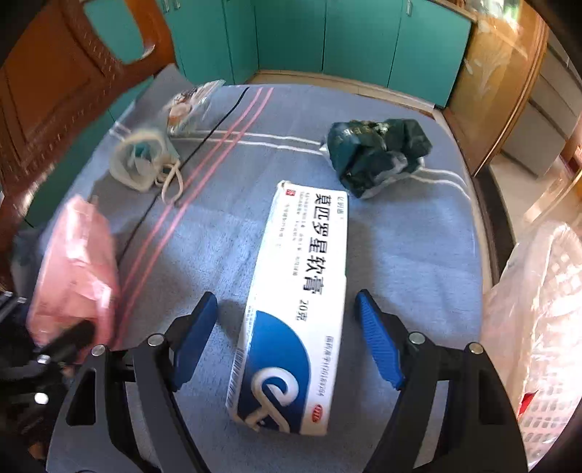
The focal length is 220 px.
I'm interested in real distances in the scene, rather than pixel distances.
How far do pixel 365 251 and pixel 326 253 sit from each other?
0.036 m

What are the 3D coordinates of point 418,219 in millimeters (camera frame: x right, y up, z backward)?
(93, 12, -141)

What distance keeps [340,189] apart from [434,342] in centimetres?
12.2

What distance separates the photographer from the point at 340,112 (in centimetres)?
20.4

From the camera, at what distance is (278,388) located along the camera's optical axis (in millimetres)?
80

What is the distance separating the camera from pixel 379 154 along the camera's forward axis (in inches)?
4.56

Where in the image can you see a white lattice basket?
(538, 328)

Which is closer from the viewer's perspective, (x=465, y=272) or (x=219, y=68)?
(x=465, y=272)

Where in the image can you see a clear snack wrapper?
(189, 106)

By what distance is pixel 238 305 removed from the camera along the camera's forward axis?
0.120 meters

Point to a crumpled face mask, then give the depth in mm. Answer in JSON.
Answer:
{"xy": [146, 160], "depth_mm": 152}

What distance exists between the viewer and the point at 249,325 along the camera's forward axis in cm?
9.5

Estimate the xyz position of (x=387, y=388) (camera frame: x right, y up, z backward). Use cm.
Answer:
(5.3, -8.1, -9.0)

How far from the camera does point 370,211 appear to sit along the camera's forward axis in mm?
146

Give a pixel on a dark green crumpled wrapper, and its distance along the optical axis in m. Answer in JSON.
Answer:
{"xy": [375, 153], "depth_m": 0.116}

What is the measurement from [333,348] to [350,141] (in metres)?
0.108

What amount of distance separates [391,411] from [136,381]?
0.119 m

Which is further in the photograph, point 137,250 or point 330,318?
point 137,250

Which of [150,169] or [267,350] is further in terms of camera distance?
[150,169]

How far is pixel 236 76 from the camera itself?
98.9cm

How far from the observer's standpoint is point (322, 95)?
0.220 metres
